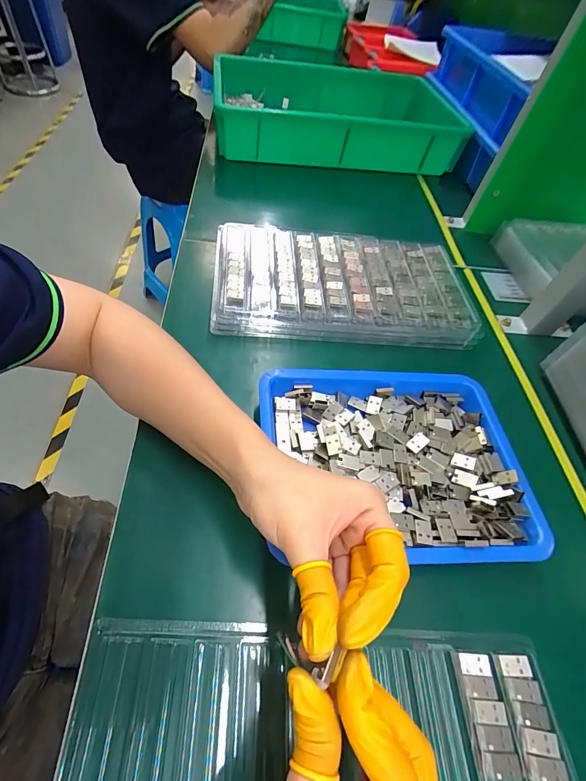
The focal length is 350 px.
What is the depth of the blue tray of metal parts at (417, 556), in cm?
30.4
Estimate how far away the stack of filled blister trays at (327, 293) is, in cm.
42.5
